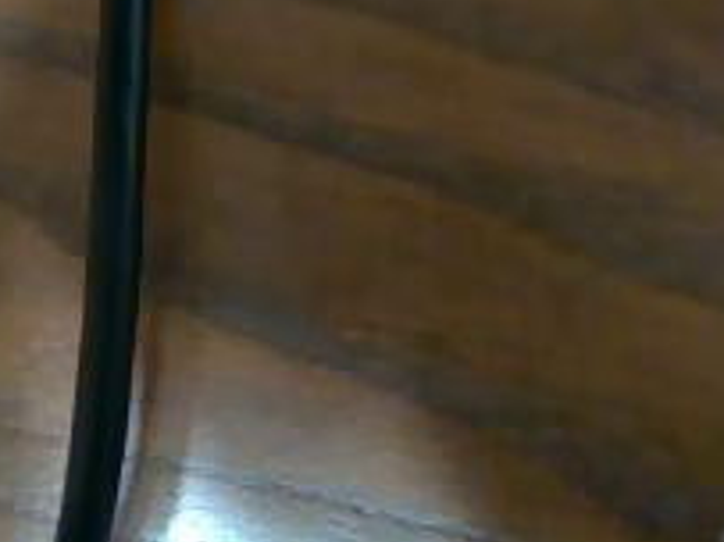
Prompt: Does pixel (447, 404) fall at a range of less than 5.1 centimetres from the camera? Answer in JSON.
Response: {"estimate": false}

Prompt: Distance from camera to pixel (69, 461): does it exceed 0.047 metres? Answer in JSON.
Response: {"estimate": true}

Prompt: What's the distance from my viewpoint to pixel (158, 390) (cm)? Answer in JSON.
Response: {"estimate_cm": 10.7}

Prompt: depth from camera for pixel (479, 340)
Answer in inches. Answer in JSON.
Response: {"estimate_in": 4.1}

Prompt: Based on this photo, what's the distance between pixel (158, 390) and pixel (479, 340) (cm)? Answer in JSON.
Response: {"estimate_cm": 2.9}

